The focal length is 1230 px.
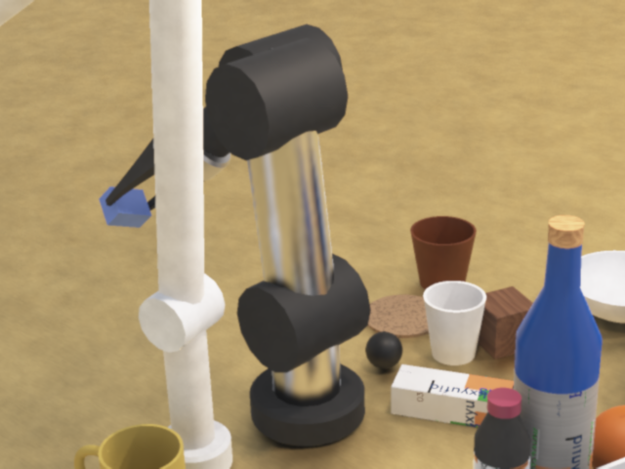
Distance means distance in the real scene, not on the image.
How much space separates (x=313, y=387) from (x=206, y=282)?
0.601 ft

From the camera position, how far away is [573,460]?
1.135 m

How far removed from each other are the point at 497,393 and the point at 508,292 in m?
0.360

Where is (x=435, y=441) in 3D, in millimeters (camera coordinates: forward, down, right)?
(1292, 216, 128)

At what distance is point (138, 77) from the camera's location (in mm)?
2343

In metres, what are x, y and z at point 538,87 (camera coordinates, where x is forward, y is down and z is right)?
(2.218, -0.264, 0.405)

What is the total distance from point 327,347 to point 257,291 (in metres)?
0.094

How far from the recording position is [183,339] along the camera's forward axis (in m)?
1.154

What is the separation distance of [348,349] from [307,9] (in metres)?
1.399

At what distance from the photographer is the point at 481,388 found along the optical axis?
1313 mm

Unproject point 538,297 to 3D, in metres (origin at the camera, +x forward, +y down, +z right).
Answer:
(1.099, 0.056, 0.201)

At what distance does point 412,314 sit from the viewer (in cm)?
151.7

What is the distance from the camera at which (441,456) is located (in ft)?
4.160

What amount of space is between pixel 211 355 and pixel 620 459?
518 mm

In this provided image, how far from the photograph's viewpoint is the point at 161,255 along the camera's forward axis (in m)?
1.138

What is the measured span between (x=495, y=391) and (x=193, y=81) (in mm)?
384

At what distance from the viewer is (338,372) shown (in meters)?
1.303

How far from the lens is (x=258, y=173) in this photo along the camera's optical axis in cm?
120.0

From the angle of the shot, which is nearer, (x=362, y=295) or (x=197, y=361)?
(x=197, y=361)
